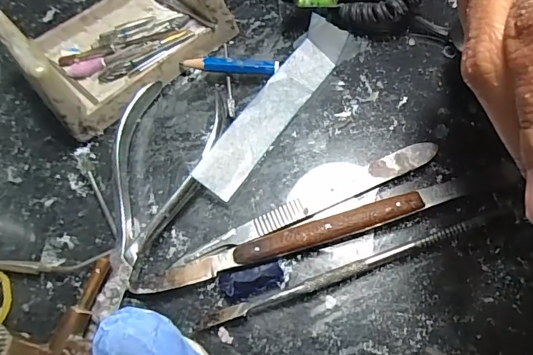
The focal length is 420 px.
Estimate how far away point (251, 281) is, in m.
0.176
